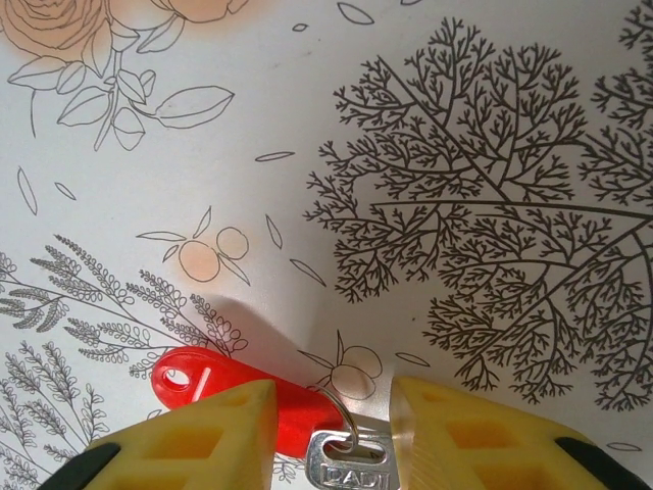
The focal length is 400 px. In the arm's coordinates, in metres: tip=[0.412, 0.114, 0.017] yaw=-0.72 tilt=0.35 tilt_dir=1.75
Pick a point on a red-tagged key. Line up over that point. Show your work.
Red-tagged key: at (307, 412)
Where the gripper would land: (338, 386)
Offset right in the picture ≈ -0.008 m
Offset up in the picture ≈ -0.007 m
Picture right, in the arm's axes = (cos(yaw), sin(yaw)) = (cos(-0.72), sin(-0.72)) = (0.752, -0.659)
Picture up, in the arm's axes = (-sin(yaw), cos(yaw)) = (0.659, 0.752)
Move = offset right * picture right + offset up * picture up = -0.008 * (0.752, -0.659) + (-0.007) * (0.659, 0.752) = (-0.011, 0.000) m
Target = tip + move = (0.412, 0.114) + (-0.011, 0.000) = (0.401, 0.114) m
Distance to move = sqrt((-0.011)^2 + 0.000^2) = 0.011 m
Lined up already (within 0.02 m)? 0.011 < 0.02, so yes
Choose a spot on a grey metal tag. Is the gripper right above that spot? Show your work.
Grey metal tag: at (352, 474)
Where the gripper would land: (338, 386)
Offset right in the picture ≈ 0.003 m
Offset up in the picture ≈ -0.026 m
Picture right, in the arm's axes = (cos(yaw), sin(yaw)) = (cos(-0.72), sin(-0.72)) = (0.752, -0.659)
Picture up, in the arm's axes = (-sin(yaw), cos(yaw)) = (0.659, 0.752)
Move = offset right * picture right + offset up * picture up = 0.003 * (0.752, -0.659) + (-0.026) * (0.659, 0.752) = (-0.015, -0.022) m
Target = tip + move = (0.412, 0.114) + (-0.015, -0.022) = (0.397, 0.092) m
Distance to move = sqrt((-0.015)^2 + (-0.022)^2) = 0.027 m
Lined up (within 0.02 m)? 0.027 >= 0.02, so no
